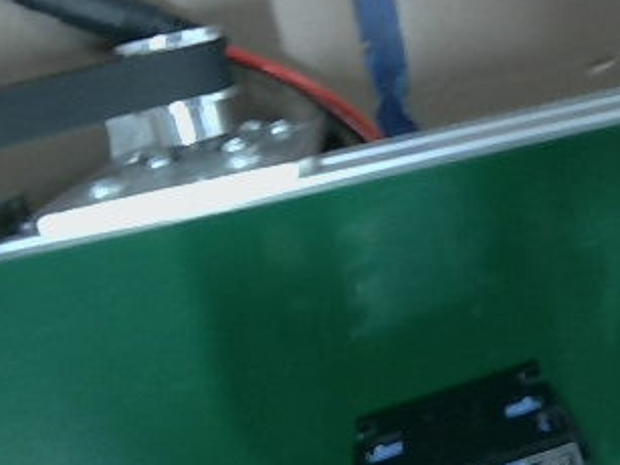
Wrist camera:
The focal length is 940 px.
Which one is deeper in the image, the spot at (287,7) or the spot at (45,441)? the spot at (287,7)
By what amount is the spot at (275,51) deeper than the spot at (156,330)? 5.8 centimetres
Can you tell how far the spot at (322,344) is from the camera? 16.4 centimetres
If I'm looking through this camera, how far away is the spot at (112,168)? 18.6 centimetres
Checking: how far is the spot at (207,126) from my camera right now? 18.7 centimetres
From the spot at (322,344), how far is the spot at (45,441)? 5.2 centimetres
